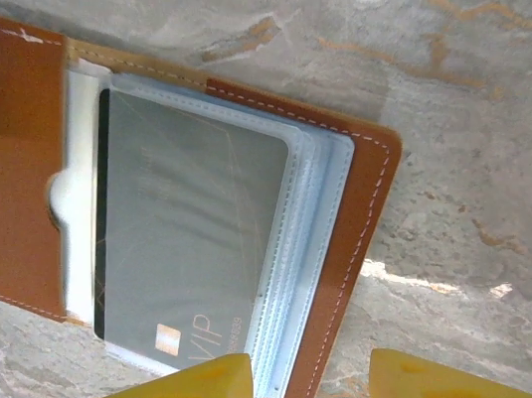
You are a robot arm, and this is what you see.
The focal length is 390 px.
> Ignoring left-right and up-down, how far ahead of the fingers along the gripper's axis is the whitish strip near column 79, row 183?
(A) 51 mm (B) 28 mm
A
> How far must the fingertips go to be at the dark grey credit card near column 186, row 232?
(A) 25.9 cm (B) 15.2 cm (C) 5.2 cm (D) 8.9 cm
C
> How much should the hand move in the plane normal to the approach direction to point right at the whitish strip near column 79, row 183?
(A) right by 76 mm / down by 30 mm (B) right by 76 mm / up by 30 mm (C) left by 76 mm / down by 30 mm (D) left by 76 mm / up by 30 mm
D
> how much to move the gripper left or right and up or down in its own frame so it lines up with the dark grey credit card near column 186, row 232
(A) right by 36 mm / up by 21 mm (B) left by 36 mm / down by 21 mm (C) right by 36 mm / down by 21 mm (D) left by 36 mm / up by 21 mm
D
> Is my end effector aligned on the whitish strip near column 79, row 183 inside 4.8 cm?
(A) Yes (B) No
B
